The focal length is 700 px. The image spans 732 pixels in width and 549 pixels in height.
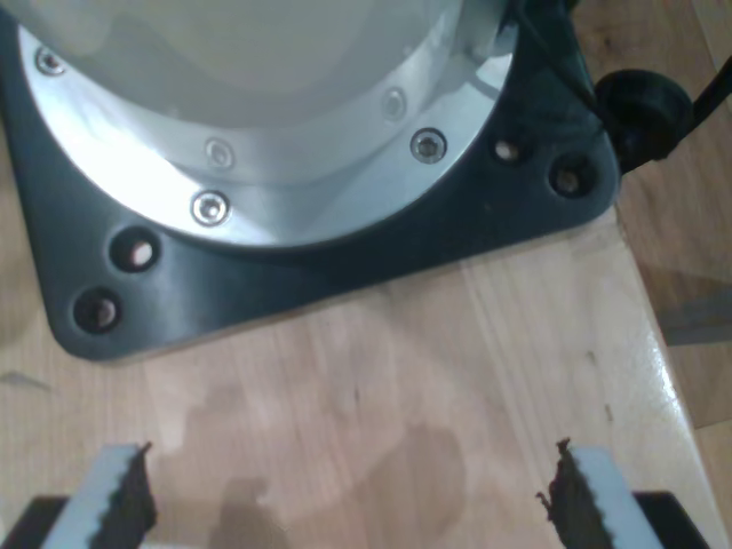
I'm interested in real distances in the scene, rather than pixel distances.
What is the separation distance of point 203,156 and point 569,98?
9.1 centimetres

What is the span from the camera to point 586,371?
0.574ft

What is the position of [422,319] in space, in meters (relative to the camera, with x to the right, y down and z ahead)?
(0.014, 0.010, 0.176)

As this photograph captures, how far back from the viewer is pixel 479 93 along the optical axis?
0.166 meters

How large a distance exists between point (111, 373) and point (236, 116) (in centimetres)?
8.2

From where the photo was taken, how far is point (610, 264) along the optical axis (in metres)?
0.178

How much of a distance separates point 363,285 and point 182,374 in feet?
0.166

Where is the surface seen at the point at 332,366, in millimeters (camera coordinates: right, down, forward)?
(-9, 22, 175)

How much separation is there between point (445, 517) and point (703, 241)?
2.968 feet

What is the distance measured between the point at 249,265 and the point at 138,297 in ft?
0.092

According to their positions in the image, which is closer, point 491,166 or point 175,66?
point 175,66

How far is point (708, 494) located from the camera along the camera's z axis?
0.564 feet

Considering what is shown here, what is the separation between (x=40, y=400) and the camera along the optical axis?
0.175m

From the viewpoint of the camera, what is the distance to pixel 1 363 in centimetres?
17.6

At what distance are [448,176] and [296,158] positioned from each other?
0.139 ft

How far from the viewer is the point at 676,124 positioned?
172 mm

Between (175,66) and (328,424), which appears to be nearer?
(175,66)

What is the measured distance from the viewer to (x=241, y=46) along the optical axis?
10.6 cm

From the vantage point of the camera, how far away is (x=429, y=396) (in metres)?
0.174

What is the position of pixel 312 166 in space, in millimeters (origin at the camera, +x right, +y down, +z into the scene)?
(-12, -25, 157)
